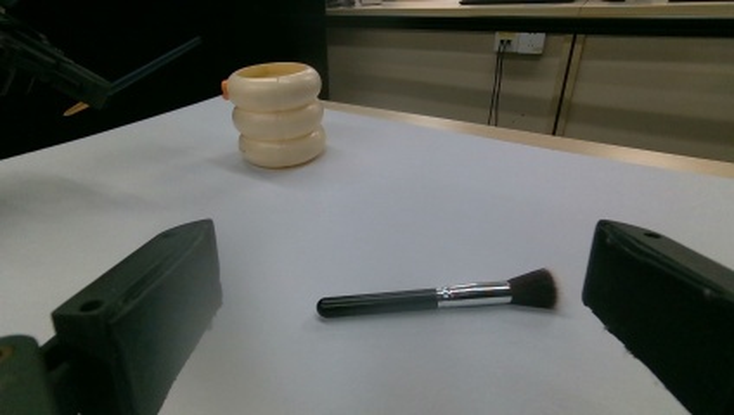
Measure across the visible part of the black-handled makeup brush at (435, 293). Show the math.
Physical span ≈ 14.4 cm
Opposite edges: (322, 298), (555, 288)
Apparent span = √((555 − 322)² + (298 − 288)²) = 233 px
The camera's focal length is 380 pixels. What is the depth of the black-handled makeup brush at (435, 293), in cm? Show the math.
Depth = focal length × physical span ÷ apparent span = 380 × 14.4 ÷ 233 = 23.5 cm
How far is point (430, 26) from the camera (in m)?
1.16
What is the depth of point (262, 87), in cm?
37.4
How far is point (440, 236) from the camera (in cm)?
30.2
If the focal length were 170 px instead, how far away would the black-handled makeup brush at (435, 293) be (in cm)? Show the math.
Depth = focal length × physical span ÷ apparent span = 170 × 14.4 ÷ 233 = 10.5 cm
